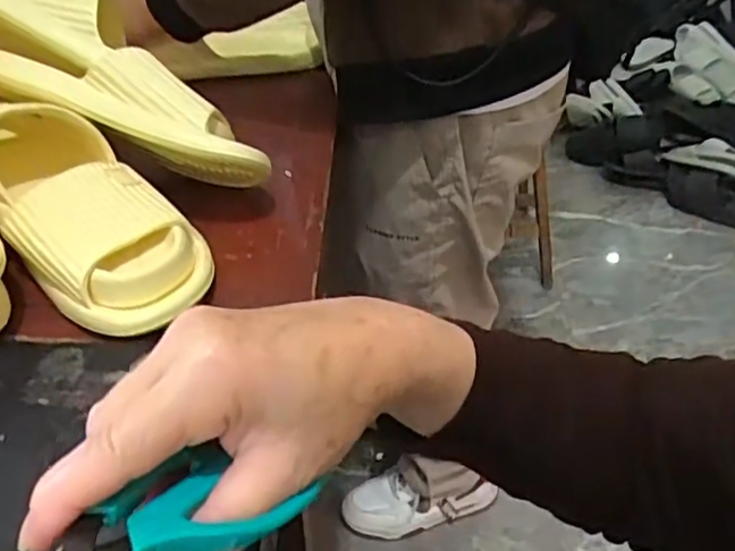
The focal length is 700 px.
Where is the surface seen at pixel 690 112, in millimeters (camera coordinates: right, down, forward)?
(1099, -554, 2410)

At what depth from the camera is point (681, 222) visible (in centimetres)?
215.9

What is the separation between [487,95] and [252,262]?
29.0cm

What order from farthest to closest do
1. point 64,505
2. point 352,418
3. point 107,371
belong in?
point 107,371
point 352,418
point 64,505

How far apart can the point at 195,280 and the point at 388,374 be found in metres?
0.239

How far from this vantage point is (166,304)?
0.438 metres

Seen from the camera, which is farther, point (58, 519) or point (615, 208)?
point (615, 208)

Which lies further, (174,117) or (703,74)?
(703,74)

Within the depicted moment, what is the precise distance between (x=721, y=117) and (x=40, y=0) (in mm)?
2393

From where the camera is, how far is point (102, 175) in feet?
1.569

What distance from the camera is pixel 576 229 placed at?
2.119 m

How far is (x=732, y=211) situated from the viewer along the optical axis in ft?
7.218

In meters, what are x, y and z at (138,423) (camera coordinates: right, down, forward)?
(-0.070, 0.046, 0.214)

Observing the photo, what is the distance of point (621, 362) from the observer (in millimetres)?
385

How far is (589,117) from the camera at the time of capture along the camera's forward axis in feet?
7.951

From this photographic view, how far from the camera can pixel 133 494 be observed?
22.4cm

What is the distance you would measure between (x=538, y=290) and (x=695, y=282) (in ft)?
1.524

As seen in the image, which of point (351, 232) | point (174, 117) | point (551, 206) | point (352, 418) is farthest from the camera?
point (551, 206)

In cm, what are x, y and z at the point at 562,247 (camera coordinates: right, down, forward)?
(55.9, -8.0, 202.8)

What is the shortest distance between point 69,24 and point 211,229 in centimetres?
17.9

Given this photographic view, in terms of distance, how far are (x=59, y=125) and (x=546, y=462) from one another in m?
0.411

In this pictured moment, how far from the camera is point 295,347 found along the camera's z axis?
0.236 meters

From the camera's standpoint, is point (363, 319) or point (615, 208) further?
point (615, 208)
